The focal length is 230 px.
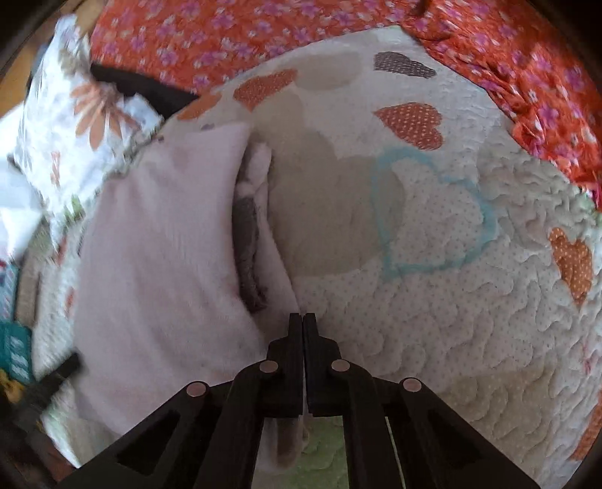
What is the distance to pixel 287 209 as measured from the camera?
15.5cm

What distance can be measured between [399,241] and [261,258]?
0.265 feet

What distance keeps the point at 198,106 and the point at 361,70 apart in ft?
0.777

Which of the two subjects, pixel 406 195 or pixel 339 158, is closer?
pixel 406 195

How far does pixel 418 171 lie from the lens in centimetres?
13.3

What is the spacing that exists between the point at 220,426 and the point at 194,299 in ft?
0.263

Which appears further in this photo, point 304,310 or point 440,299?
point 304,310

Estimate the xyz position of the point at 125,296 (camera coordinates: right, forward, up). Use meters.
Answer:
(-0.117, 0.125, -0.025)

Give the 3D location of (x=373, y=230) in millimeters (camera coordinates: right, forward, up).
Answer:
(45, 132, 17)

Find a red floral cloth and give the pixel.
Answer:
(263, 34)

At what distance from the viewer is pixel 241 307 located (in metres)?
0.114

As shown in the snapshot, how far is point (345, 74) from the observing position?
0.612ft

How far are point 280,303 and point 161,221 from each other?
9.7 centimetres

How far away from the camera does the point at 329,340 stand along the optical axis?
0.093 meters

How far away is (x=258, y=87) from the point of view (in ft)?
0.734

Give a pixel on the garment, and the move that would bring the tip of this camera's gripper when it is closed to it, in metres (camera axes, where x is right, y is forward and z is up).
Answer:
(158, 248), offset (-0.090, 0.000, 0.043)

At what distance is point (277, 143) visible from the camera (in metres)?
0.178

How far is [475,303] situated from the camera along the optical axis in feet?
0.318
